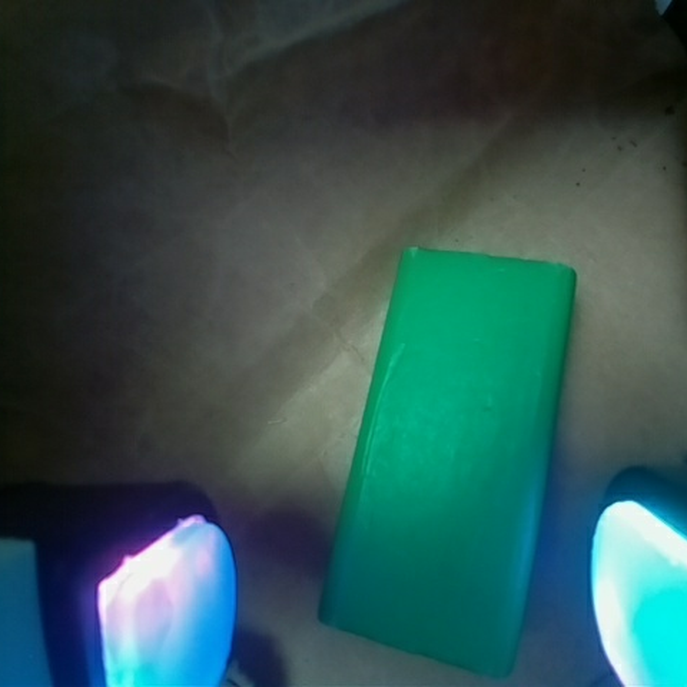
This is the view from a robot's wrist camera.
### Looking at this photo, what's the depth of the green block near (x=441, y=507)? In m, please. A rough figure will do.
It's roughly 0.07 meters from the lens.

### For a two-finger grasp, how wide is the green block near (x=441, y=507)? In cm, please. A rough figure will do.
I'd put it at 3 centimeters.

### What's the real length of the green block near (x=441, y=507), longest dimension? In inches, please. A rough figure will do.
My estimate is 2 inches.

